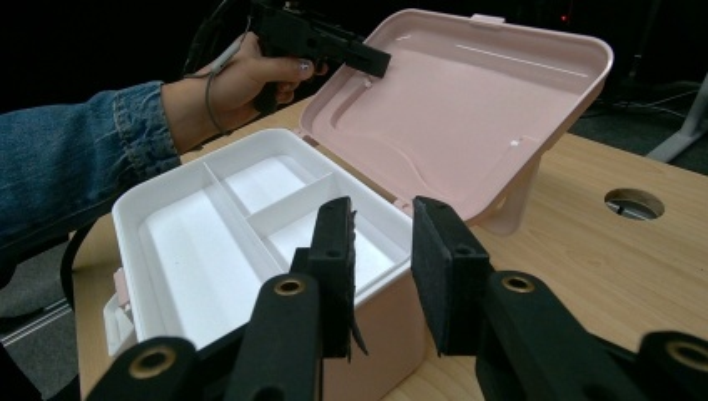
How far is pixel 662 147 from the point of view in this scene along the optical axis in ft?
4.41

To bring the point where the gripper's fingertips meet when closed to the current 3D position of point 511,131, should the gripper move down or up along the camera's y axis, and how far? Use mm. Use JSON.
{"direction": "up", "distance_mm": 58}

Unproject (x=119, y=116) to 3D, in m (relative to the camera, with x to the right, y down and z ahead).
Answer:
(-0.214, -0.077, 0.330)

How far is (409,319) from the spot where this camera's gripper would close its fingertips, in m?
0.14

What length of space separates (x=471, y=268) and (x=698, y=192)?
0.43m

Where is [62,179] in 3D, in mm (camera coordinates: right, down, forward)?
(-258, -18, 319)

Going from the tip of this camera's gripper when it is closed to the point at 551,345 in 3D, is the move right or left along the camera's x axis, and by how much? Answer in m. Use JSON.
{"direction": "right", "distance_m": 0.021}

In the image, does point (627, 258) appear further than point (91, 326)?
No

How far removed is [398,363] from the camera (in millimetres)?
249

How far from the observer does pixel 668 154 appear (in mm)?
1304

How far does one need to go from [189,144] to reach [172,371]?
1.155 ft

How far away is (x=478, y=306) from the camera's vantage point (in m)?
0.07

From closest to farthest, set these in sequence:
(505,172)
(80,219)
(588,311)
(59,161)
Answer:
(505,172) → (588,311) → (59,161) → (80,219)

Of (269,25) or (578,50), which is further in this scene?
(269,25)

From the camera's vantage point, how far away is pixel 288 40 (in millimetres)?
326

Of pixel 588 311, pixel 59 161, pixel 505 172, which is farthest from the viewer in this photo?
pixel 59 161

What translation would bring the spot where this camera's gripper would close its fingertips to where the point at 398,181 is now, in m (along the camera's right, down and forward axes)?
(0.027, -0.022, 0.179)

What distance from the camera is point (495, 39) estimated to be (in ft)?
0.98

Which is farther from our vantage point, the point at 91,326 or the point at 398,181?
the point at 91,326

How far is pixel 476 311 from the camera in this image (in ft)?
0.24

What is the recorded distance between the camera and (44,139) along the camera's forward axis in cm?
31.2

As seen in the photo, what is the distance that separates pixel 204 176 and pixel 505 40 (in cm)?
27.8

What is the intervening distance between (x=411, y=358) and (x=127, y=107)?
329 millimetres

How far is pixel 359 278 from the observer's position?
0.22m

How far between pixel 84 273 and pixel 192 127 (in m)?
0.24

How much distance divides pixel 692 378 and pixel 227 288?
227 mm

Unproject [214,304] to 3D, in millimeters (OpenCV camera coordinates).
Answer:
(-87, 66, 226)
